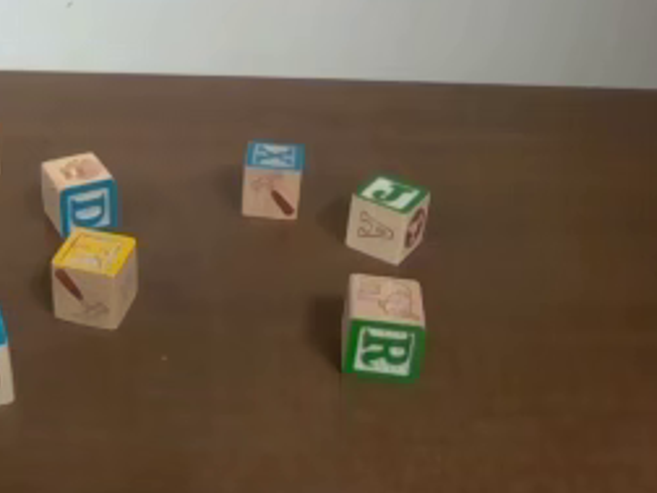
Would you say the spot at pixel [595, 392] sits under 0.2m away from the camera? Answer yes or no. no
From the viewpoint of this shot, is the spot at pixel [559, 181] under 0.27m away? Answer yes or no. no
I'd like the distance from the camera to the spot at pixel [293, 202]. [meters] 0.462
